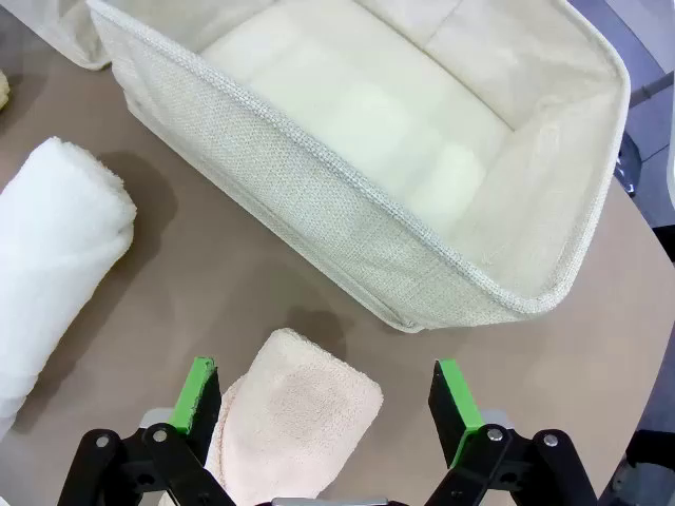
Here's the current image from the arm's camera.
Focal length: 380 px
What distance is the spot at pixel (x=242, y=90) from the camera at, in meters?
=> Roughly 0.129 meters.
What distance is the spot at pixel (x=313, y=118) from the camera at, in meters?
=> Roughly 0.263 meters.
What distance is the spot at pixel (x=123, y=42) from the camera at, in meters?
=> Roughly 0.138 meters.
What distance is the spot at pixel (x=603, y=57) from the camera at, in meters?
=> Roughly 0.196 meters.
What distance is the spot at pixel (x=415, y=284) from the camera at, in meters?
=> Roughly 0.175 meters.
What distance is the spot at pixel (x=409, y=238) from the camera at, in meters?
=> Roughly 0.143 meters.
